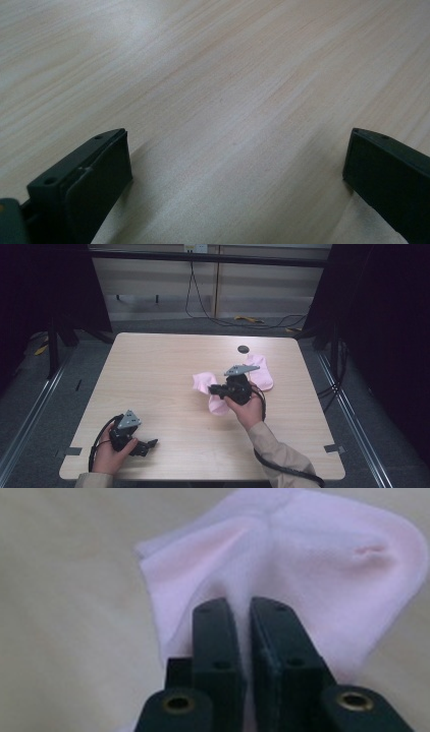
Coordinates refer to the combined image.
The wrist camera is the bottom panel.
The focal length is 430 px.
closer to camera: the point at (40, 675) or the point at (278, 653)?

The point at (278, 653).

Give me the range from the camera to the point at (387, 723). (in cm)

6.5 cm.

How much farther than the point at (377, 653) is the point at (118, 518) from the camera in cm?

9.2 cm.

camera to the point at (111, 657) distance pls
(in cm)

23.0 cm.

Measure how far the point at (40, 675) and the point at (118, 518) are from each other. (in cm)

12.6 cm.

